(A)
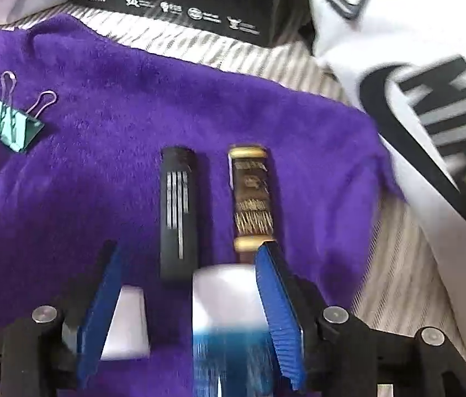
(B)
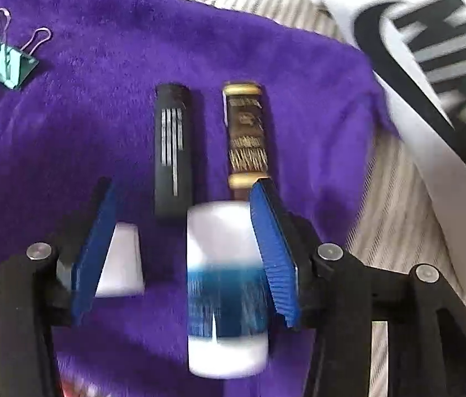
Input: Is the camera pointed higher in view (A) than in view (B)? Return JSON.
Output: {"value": "yes"}
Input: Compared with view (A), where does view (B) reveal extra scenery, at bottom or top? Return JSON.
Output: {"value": "bottom"}
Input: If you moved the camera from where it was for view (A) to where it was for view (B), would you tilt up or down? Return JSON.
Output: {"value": "down"}
